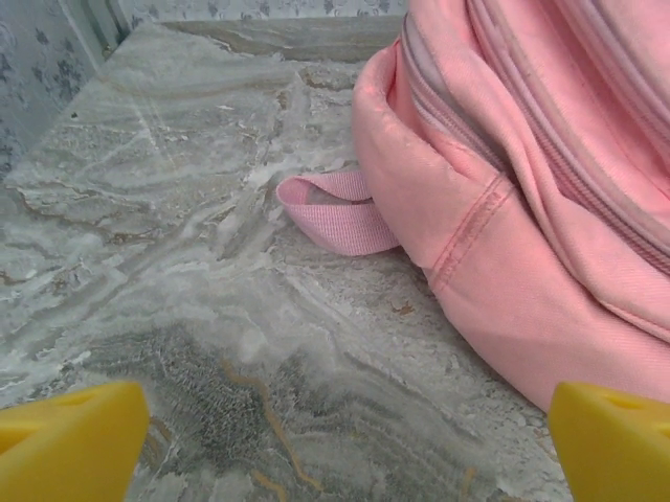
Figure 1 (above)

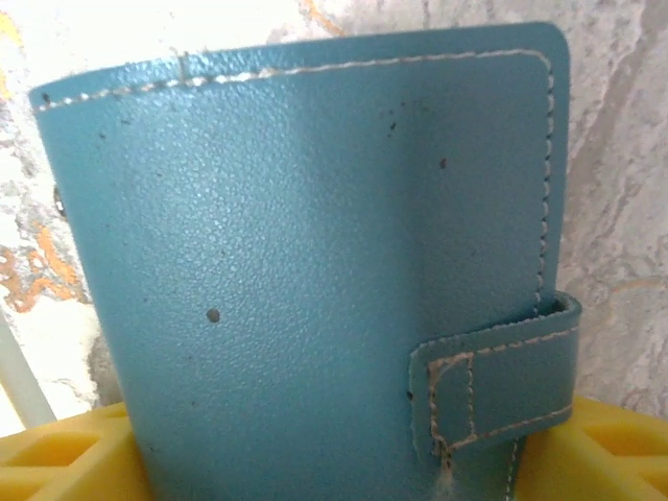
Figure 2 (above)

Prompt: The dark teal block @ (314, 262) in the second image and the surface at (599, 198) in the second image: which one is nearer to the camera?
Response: the dark teal block @ (314, 262) in the second image

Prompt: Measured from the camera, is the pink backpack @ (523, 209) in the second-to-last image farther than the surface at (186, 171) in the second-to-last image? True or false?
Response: false

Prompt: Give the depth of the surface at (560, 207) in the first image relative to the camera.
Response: 0.129 meters

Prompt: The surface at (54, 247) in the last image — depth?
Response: 0.078 meters

